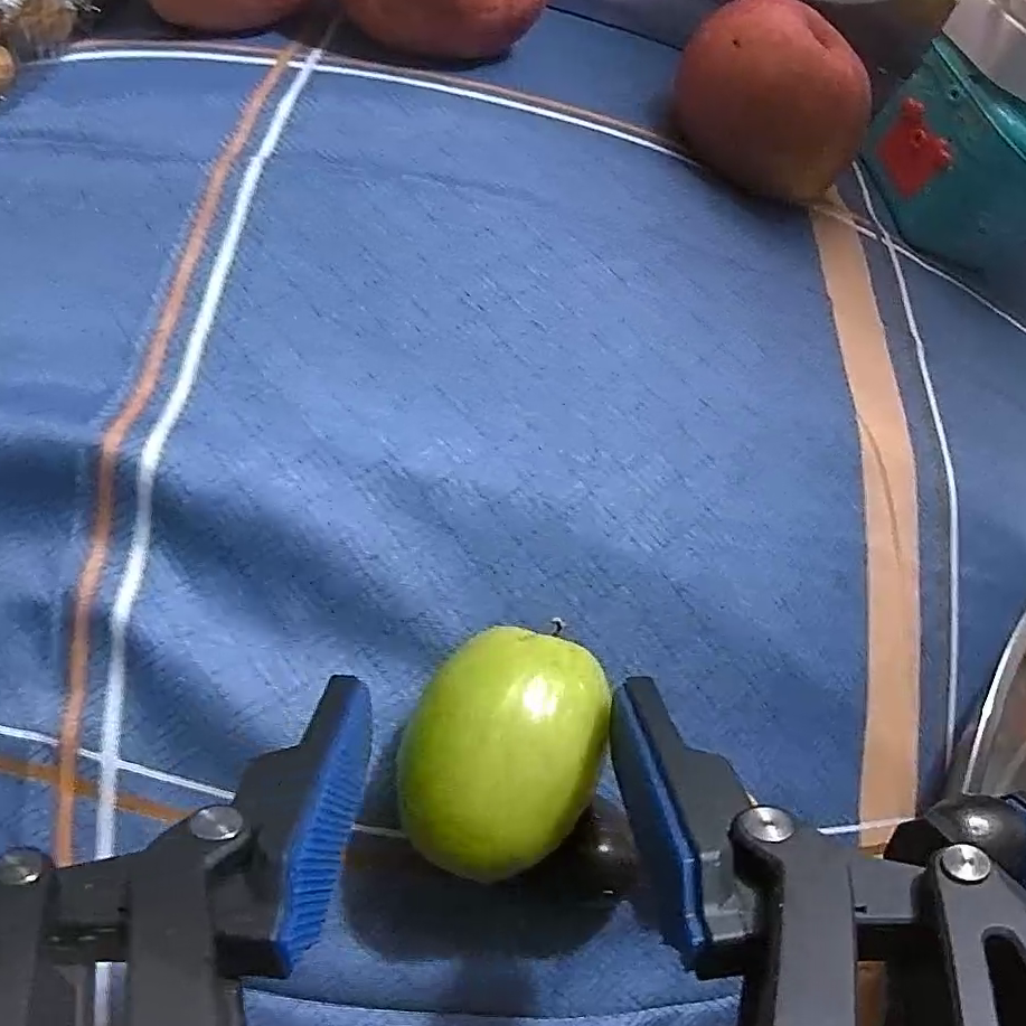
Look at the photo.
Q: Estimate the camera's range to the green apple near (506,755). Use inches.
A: The green apple near (506,755) sits about 4.4 in away.
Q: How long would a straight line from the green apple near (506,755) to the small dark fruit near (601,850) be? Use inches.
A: My estimate is 1.3 in.
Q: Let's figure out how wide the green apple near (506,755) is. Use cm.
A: That'd be about 3.8 cm.
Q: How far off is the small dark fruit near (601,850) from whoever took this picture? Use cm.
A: Around 12.4 cm.
